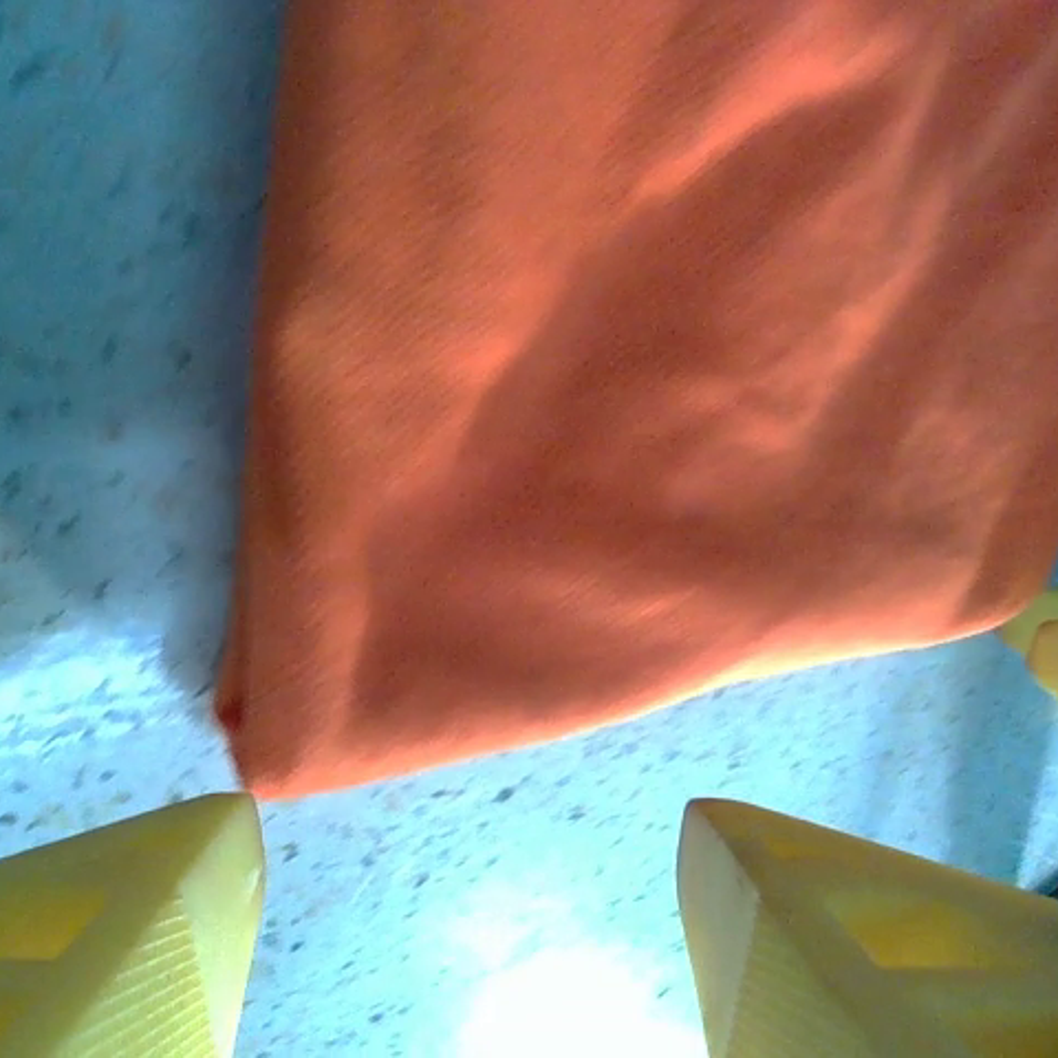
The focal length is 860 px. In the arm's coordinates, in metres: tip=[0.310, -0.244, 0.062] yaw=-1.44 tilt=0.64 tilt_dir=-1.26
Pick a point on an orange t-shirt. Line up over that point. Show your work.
Orange t-shirt: pixel (633, 395)
Where the gripper would land: (334, 713)
Offset right in the picture ~ 0.056 m
Offset up in the picture ~ 0.036 m
Picture right, in the arm's axes = (cos(yaw), sin(yaw)) = (cos(-1.44), sin(-1.44)) = (0.130, -0.991)
Picture up, in the arm's axes = (-sin(yaw), cos(yaw)) = (0.991, 0.130)
Move = offset right * picture right + offset up * picture up = 0.056 * (0.130, -0.991) + 0.036 * (0.991, 0.130) = (0.043, -0.051) m
Goal = tip + move = (0.310, -0.244) + (0.043, -0.051) = (0.353, -0.295) m
Length of the move = sqrt(0.043**2 + (-0.051)**2) = 0.067 m
Lined up to begin with (within 0.02 m)? 0.067 >= 0.02, so no
